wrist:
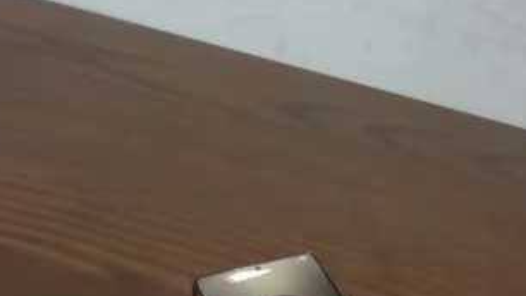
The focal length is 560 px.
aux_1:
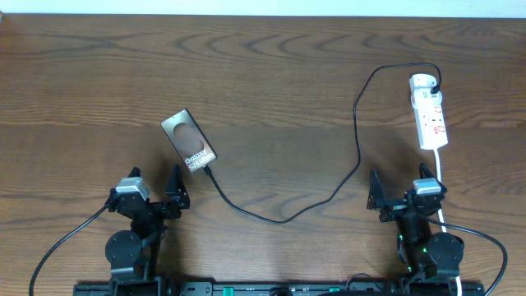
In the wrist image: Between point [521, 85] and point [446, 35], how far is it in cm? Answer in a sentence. My estimate is 10.5 centimeters.
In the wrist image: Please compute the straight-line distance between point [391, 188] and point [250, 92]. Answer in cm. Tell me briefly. Just about 17.1 centimeters.
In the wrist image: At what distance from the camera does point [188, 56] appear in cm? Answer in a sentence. The depth is 57.8 centimeters.
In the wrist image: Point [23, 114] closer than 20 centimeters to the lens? no
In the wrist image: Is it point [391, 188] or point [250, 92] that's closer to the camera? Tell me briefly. Point [391, 188], by the look of it.
